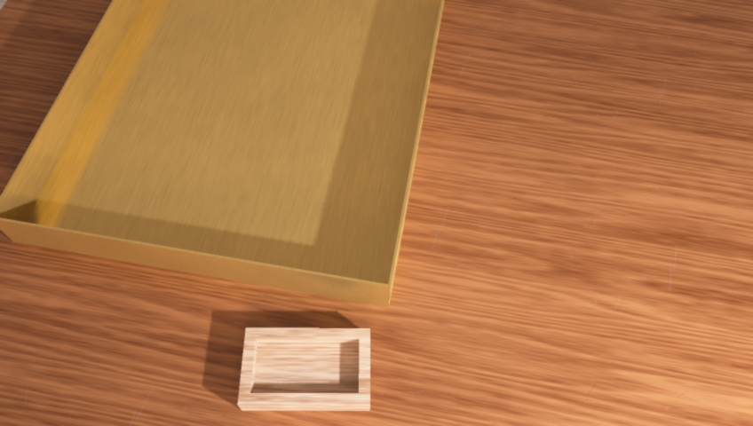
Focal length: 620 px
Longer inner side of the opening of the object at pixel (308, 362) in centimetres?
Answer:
6.4 centimetres
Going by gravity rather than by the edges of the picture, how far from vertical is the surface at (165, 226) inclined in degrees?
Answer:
90 deg
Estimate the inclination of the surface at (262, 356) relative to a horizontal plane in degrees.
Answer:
0 deg
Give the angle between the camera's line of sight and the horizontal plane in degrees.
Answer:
60 deg
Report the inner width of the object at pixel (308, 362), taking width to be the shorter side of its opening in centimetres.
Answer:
3.4 centimetres
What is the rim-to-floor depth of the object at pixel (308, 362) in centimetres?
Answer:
0.8 centimetres
